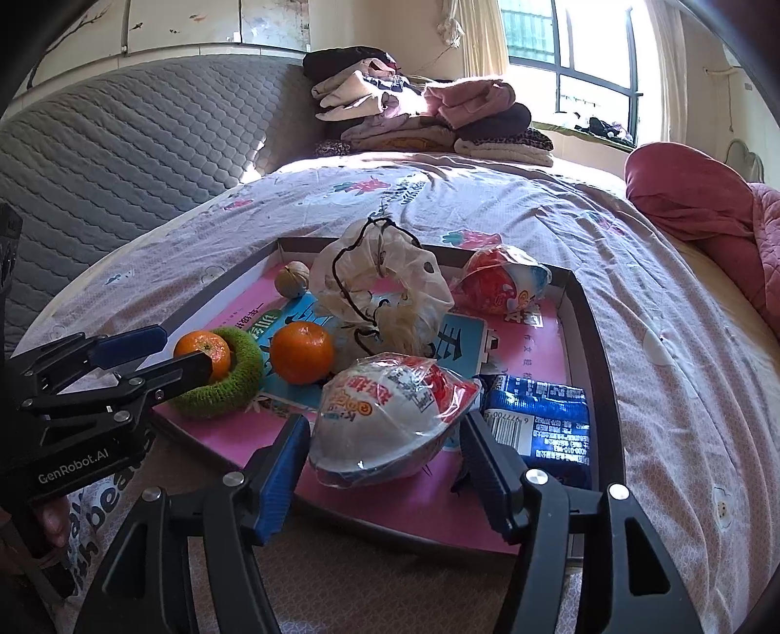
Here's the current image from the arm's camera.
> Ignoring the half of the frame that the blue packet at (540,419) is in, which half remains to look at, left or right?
Left
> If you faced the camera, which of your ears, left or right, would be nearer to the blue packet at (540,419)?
Left
